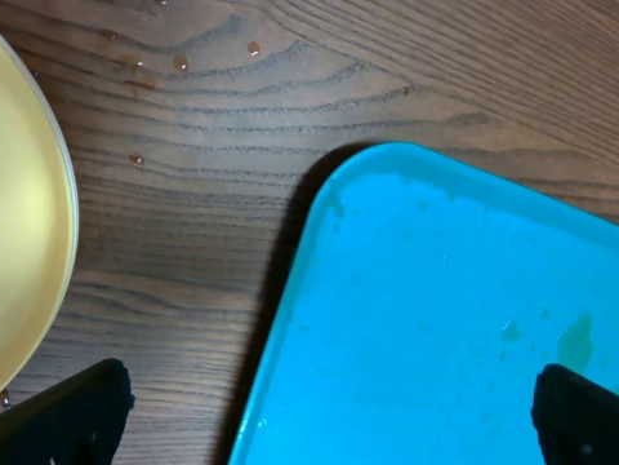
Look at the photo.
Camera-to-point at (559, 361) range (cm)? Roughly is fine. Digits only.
30
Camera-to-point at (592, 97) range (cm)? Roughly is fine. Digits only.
26
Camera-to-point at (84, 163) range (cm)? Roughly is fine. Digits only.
18
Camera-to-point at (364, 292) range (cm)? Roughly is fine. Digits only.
23
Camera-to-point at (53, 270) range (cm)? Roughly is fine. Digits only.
16
